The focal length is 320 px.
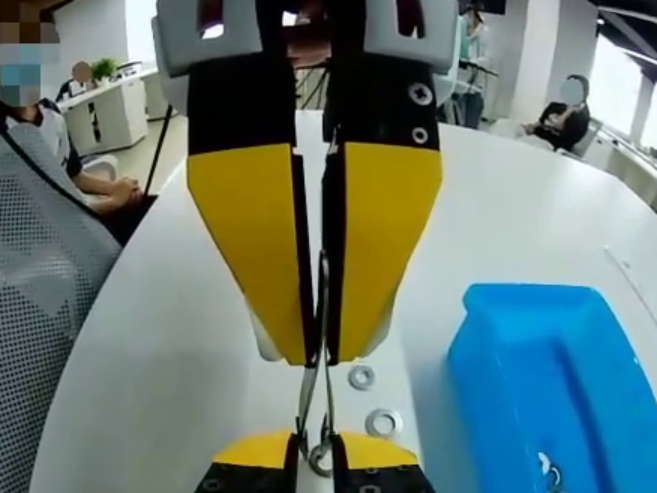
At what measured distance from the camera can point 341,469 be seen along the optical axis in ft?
0.231

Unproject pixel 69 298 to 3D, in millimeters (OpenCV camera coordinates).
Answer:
(-205, 33, 187)

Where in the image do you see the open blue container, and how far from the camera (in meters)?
(585, 375), 0.153 meters

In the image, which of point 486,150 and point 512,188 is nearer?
point 512,188

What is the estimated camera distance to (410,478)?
0.065 meters

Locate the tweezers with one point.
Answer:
(309, 385)

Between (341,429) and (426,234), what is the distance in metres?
0.198

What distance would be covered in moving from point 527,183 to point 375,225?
50.1 centimetres

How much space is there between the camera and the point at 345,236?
6.2 cm

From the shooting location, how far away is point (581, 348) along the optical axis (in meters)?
0.165

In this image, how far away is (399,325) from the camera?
0.651ft

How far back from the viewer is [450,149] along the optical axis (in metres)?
0.511

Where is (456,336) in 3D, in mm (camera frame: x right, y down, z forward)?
(75, 50, 167)

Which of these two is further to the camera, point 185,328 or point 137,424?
point 185,328

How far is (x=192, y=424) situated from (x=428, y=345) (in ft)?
0.483

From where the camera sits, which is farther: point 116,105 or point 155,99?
point 155,99

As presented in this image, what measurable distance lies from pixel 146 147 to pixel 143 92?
0.759 meters

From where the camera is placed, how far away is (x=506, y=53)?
122.73 inches

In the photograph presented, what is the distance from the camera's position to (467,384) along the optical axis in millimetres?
147
